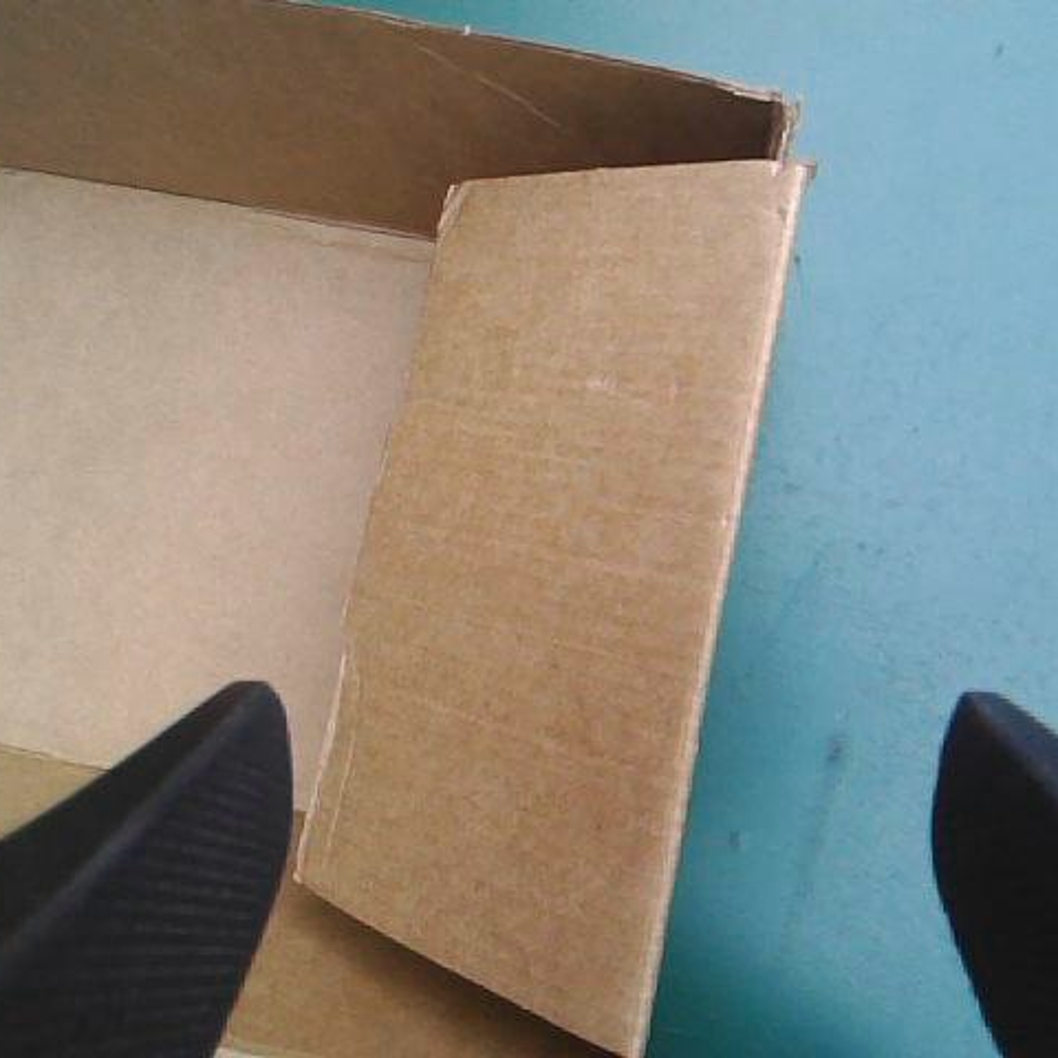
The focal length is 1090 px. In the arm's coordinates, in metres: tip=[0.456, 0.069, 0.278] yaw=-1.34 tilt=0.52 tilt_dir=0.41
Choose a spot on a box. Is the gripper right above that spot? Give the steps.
Box: pixel (336, 340)
Spot straight below the gripper: (645, 722)
Error right in the image ≈ -0.104 m
Error up in the image ≈ 0.105 m
Image right, in the arm's axes = (cos(yaw), sin(yaw)) = (cos(-1.34), sin(-1.34)) = (0.229, -0.973)
Image up, in the arm's axes = (-sin(yaw), cos(yaw)) = (0.973, 0.229)
Move = error right × image right + error up × image up = -0.104 × (0.229, -0.973) + 0.105 × (0.973, 0.229) = (0.078, 0.125) m
Goal = tip + move = (0.456, 0.069) + (0.078, 0.125) = (0.534, 0.194) m
Length of the move = √(0.078² + 0.125²) = 0.147 m
Lined up (within 0.02 m)? 0.147 ≥ 0.02, so no
